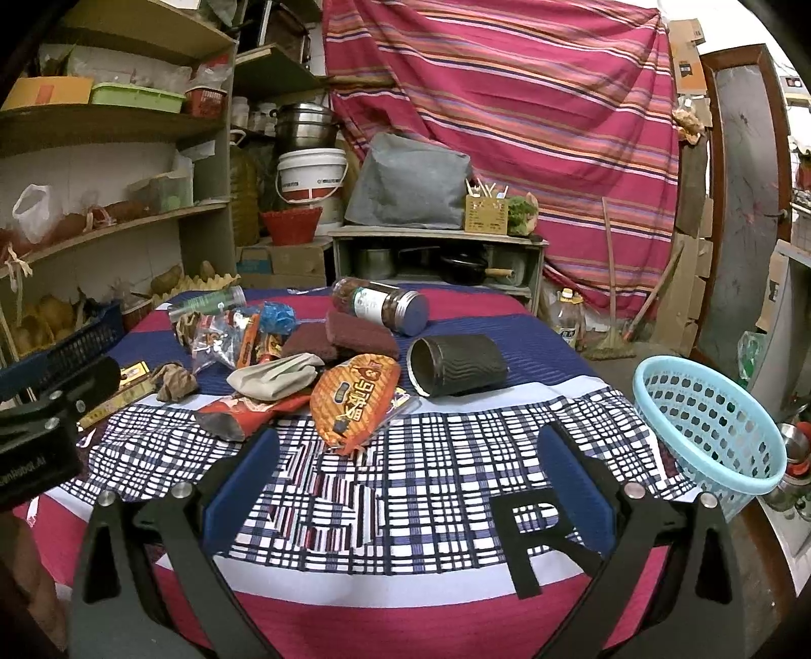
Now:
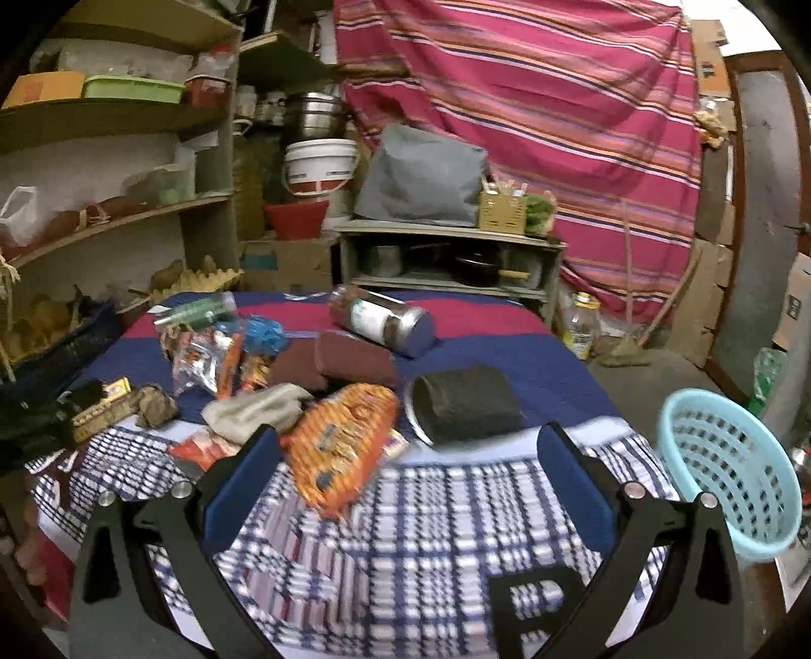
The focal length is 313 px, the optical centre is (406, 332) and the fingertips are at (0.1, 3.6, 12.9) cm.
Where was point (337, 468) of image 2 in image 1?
[352, 417]
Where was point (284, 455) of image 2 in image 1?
[303, 411]
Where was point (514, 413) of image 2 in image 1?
[503, 369]
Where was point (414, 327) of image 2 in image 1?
[410, 307]
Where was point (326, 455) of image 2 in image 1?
[342, 406]
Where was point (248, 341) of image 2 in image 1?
[263, 322]
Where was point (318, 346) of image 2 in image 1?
[327, 323]
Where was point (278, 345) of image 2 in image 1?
[290, 326]
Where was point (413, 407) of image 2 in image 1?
[413, 370]
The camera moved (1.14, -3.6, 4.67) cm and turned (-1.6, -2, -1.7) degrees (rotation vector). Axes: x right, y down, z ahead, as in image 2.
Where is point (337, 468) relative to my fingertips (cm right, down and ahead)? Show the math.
Same point in image 1: (352, 417)
Lens distortion: too large to triangulate
Depth: about 20.0 cm
Right of the camera: about -4.8 cm
Down from the camera: about 9.5 cm
Offset = (right, down, depth) - fingertips = (-4.8, 9.5, 20.0) - (0.1, 3.6, 12.9) = (-4.9, 5.9, 7.1) cm
If I closed now, would that point be between the fingertips? no
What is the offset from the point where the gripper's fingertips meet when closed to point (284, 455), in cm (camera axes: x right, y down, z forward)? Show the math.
Same point in image 1: (303, 411)
Lens distortion: too large to triangulate
Depth: about 22.3 cm
Right of the camera: about -9.8 cm
Down from the camera: about 9.9 cm
Offset = (right, down, depth) - fingertips = (-9.8, 9.9, 22.3) - (0.1, 3.6, 12.9) = (-9.9, 6.3, 9.4) cm
If I closed now, would that point be between the fingertips? no
